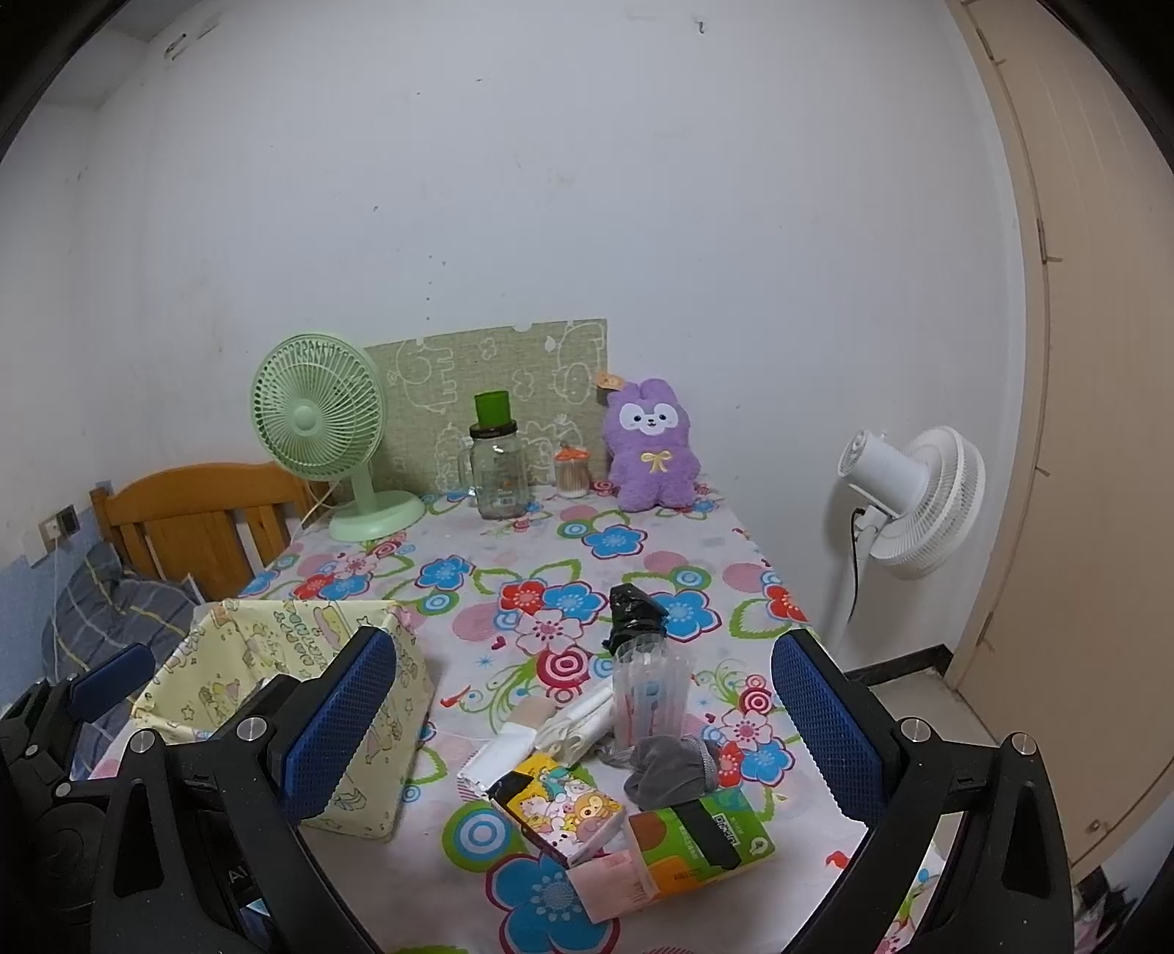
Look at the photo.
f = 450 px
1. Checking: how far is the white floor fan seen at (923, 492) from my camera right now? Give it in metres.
0.613 metres
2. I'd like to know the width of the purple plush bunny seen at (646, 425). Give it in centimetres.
11.9 centimetres
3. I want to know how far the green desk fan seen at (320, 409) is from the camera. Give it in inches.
20.6 inches
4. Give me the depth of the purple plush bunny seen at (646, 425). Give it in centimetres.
67.8 centimetres
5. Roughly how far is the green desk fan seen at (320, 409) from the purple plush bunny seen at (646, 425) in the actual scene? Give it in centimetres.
47.3 centimetres
